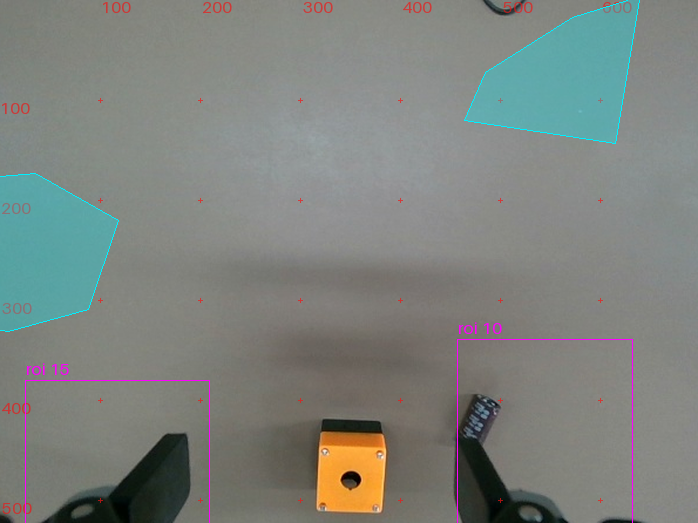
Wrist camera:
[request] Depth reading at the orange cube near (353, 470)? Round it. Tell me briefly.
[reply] The orange cube near (353, 470) sits about 19 inches away.
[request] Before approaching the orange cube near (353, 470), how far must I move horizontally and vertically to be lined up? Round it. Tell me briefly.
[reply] Correction is 0 inches to the right and 7 inches down.
